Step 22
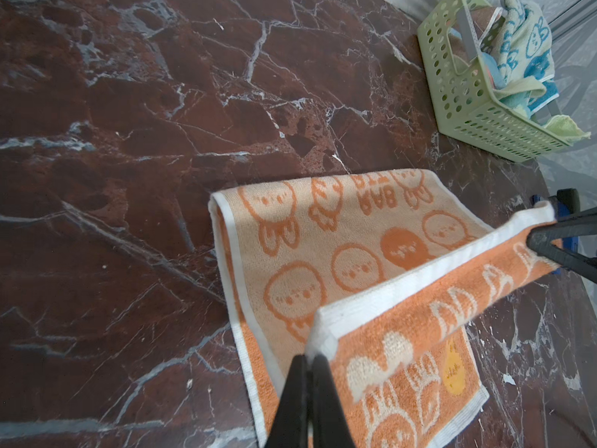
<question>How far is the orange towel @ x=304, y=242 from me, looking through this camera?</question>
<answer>21.5 cm</answer>
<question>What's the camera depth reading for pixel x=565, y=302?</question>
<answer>44.8 cm</answer>
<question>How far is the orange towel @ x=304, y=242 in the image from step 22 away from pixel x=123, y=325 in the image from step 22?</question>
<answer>12.9 cm</answer>
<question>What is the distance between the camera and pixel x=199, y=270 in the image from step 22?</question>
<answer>18.3 cm</answer>
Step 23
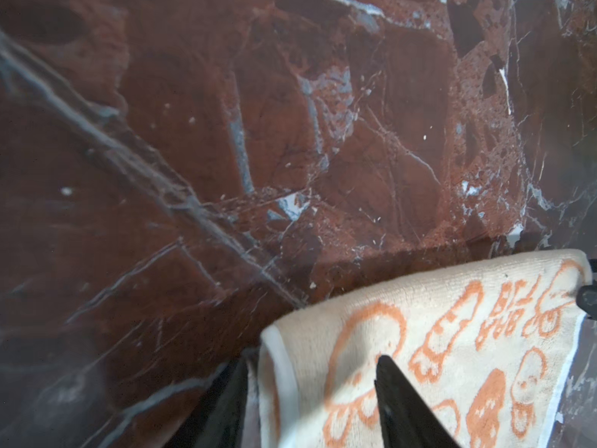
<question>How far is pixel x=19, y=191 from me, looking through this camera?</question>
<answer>6.8 cm</answer>
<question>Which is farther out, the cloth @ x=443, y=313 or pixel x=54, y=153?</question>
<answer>the cloth @ x=443, y=313</answer>
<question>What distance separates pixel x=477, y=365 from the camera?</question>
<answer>15.8 cm</answer>
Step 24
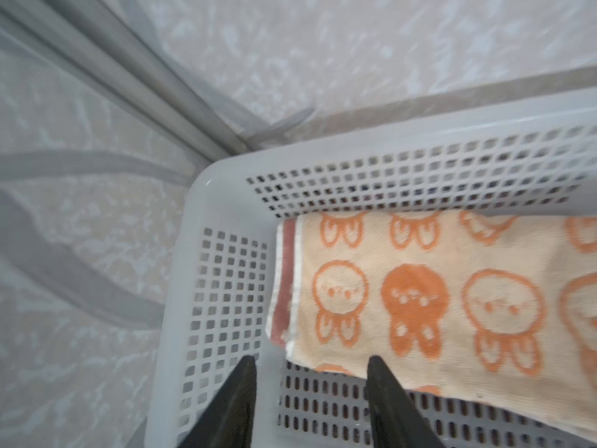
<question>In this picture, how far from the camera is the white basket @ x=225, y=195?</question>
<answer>23.3 cm</answer>
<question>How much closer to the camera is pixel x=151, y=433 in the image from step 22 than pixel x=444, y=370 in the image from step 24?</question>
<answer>3.1 cm</answer>
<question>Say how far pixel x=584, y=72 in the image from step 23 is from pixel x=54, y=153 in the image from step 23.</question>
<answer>32.9 cm</answer>
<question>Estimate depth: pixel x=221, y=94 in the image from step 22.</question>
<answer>22.8 cm</answer>
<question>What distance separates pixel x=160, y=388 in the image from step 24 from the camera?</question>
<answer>19.4 cm</answer>
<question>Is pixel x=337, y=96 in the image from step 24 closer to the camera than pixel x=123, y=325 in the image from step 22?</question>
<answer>nope</answer>
